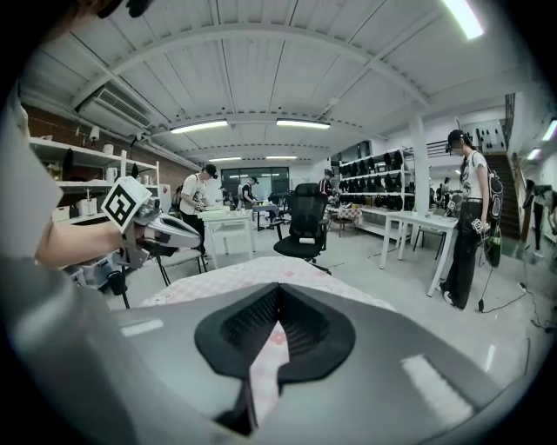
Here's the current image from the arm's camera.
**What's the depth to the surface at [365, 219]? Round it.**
3.0 m

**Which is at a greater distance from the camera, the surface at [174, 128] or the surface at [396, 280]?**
the surface at [174, 128]

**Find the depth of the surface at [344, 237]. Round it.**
2.6 m

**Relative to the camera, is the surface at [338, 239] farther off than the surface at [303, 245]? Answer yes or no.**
yes

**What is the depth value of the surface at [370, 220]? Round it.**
2.9 m

